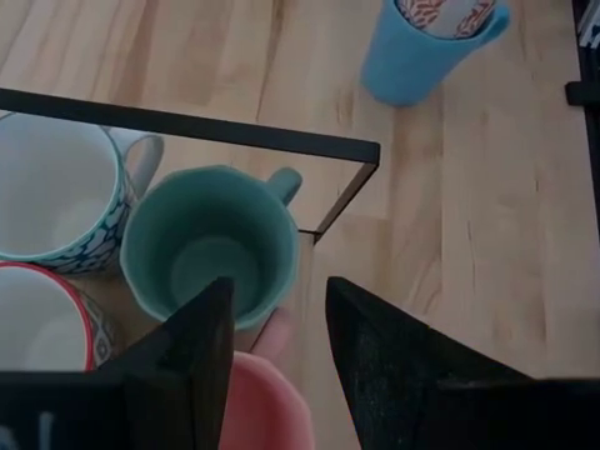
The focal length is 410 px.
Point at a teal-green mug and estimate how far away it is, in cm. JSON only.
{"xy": [210, 229], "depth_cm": 28.5}
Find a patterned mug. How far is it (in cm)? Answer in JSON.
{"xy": [43, 194], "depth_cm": 20.6}
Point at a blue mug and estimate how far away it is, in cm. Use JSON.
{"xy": [413, 58], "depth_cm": 34.7}
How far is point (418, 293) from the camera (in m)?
0.349
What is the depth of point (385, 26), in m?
0.343
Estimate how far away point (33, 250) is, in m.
0.191
